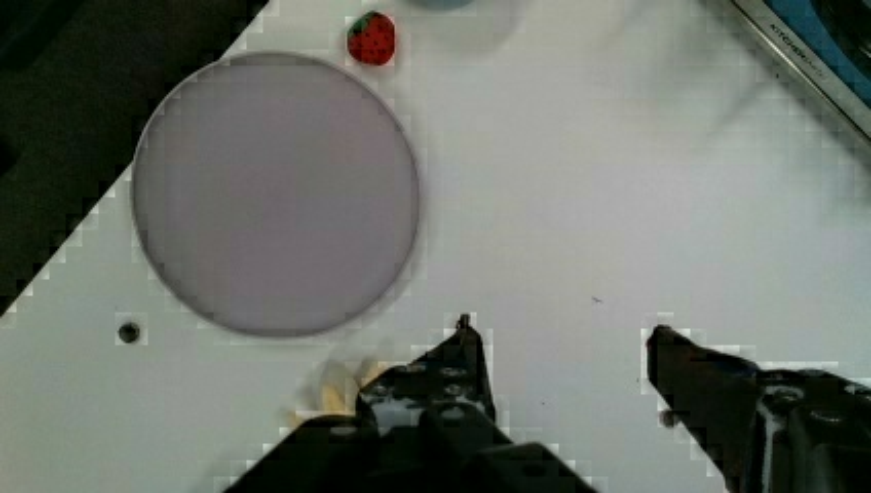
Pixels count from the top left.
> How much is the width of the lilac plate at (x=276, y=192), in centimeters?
23.1 cm
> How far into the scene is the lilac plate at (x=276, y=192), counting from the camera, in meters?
0.519 m
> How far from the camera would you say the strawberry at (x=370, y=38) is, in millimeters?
529 mm
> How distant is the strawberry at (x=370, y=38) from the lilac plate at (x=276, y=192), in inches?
5.9 in
